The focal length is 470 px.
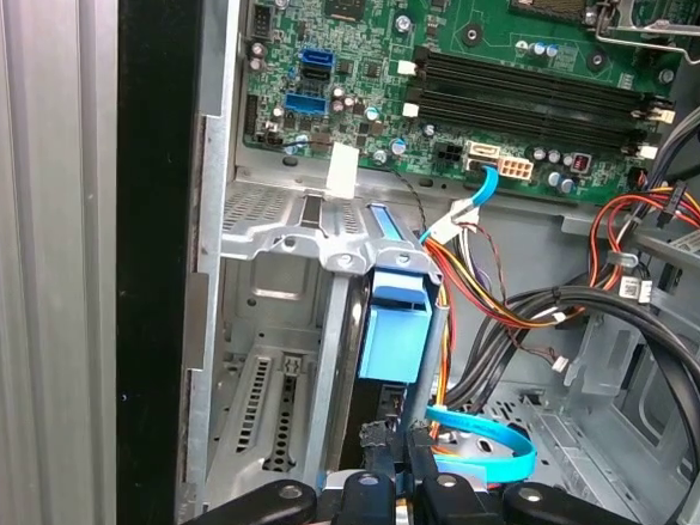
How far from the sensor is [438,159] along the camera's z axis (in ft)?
0.92

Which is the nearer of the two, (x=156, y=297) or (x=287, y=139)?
(x=156, y=297)

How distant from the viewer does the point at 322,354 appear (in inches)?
6.54

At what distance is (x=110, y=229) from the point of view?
0.30m

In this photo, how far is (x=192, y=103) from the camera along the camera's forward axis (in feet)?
0.39

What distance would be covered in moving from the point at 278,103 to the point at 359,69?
0.162ft

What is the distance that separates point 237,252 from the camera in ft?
0.49

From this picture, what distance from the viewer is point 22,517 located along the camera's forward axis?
36.7 cm

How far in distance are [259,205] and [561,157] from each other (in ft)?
0.59

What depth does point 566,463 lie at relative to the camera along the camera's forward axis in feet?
0.90

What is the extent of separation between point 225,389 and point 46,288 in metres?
0.14

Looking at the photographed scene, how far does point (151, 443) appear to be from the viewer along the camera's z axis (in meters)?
0.15

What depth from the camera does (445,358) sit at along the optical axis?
260 mm

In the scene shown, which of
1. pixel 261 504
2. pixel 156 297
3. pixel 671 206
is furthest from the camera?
pixel 671 206

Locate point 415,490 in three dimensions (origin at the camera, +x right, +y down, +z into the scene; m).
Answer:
(0.017, 0.058, 0.117)

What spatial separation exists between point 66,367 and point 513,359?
31.8 centimetres

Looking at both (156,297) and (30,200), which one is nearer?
(156,297)

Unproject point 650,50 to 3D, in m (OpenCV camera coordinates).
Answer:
(0.172, -0.121, 0.266)

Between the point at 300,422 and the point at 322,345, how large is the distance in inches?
3.96

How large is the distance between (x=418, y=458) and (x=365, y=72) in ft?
0.69

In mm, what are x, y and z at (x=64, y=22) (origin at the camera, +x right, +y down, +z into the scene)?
(-160, -135, 268)

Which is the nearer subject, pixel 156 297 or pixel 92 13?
pixel 156 297

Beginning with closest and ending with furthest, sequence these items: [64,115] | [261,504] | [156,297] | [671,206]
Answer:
[261,504], [156,297], [671,206], [64,115]
